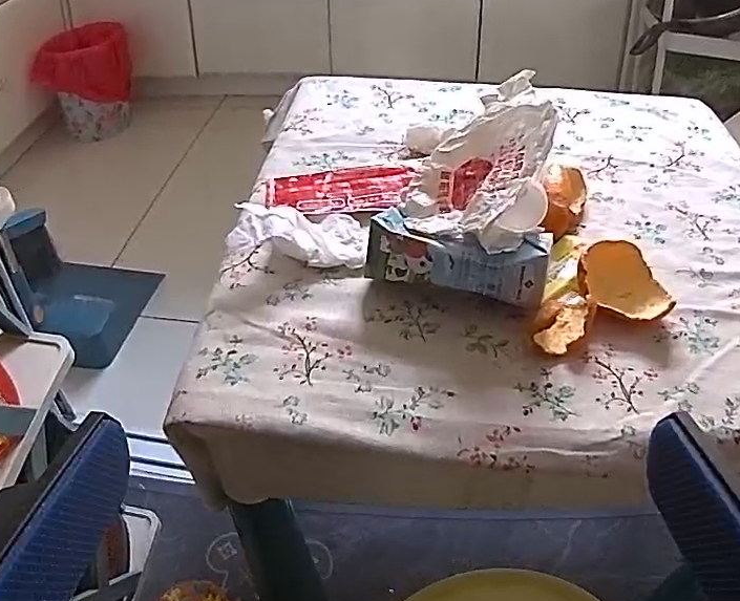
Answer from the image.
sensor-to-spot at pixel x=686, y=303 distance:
0.442 m.
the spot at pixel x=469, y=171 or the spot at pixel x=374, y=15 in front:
The spot at pixel x=469, y=171.
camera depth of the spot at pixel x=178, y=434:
0.382 m.
